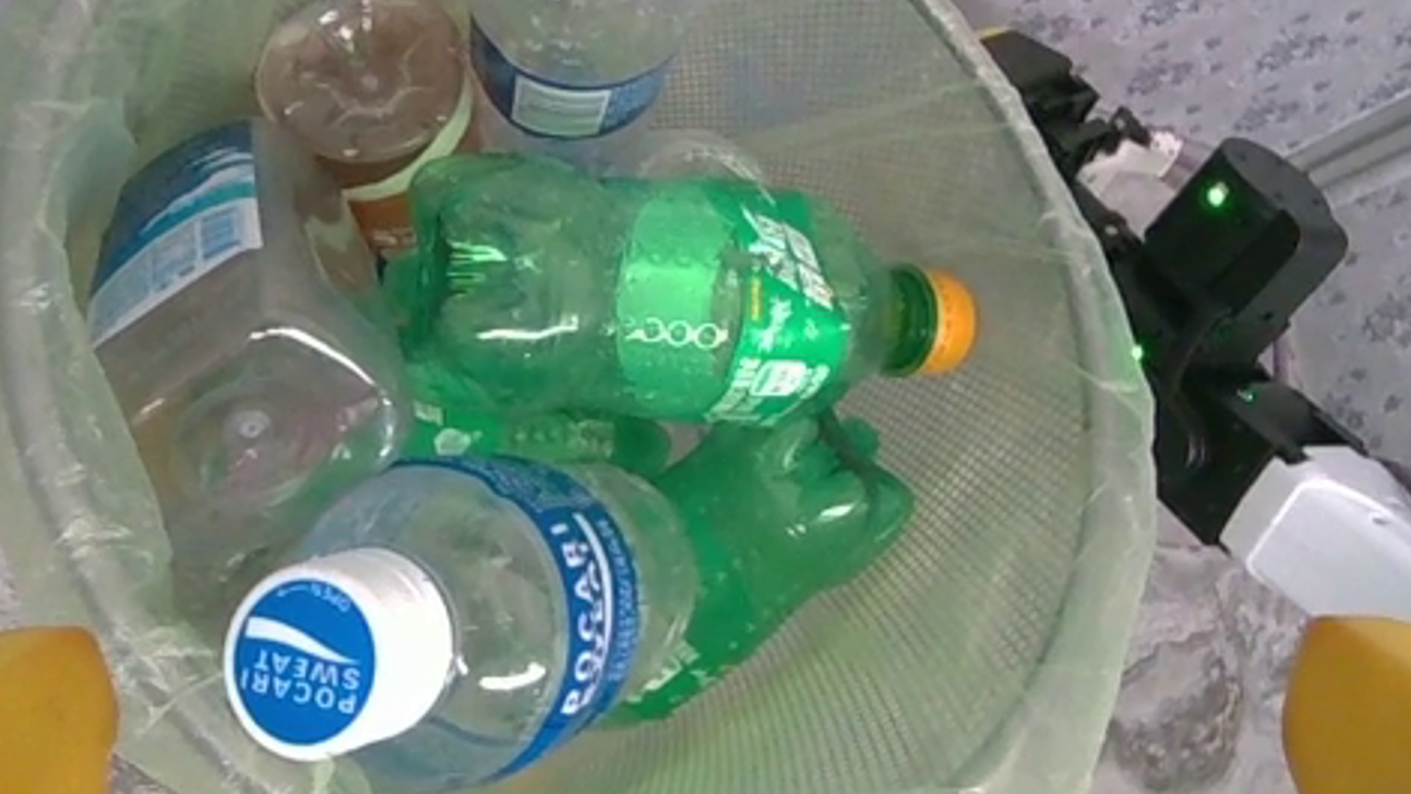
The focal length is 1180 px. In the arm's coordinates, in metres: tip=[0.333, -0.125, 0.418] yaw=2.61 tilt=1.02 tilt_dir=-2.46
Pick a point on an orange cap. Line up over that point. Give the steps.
Orange cap: at (951, 322)
Going straight down, the gripper lands at: (333, 771)
Gap right in the image: about 0.163 m
Gap up in the image: about 0.123 m
Image right, in the arm's axes = (cos(yaw), sin(yaw)) = (cos(2.61), sin(2.61)) = (-0.862, 0.507)
Image up, in the arm's axes = (-sin(yaw), cos(yaw)) = (-0.507, -0.862)
Move = gap right * image right + gap up * image up = 0.163 * (-0.862, 0.507) + 0.123 * (-0.507, -0.862) = (-0.203, -0.023) m
Target = tip + move = (0.333, -0.125) + (-0.203, -0.023) = (0.130, -0.148) m
Length of the move = sqrt((-0.203)^2 + (-0.023)^2) = 0.204 m
Lined up before the move (within 0.02 m)? 0.204 >= 0.02, so no
